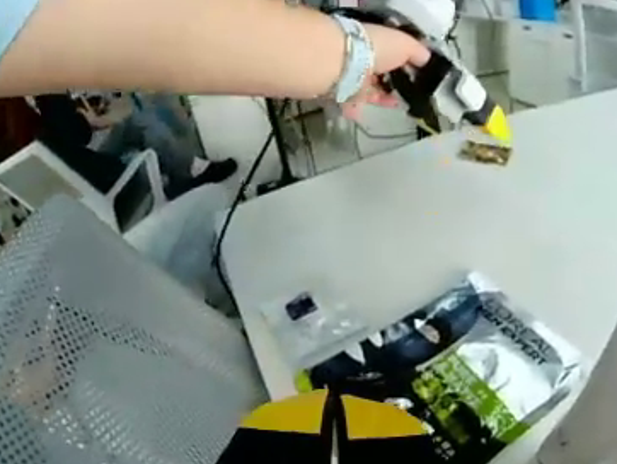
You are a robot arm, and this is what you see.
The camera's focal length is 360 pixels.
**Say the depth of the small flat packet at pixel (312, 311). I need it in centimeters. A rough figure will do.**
Roughly 27 cm

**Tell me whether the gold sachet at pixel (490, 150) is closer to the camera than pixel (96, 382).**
No

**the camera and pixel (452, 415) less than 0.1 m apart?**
No

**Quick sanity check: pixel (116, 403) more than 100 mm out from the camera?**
Yes

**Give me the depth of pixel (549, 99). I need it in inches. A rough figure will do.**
Roughly 86 in

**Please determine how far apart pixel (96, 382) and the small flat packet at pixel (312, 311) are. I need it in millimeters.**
Roughly 164 mm

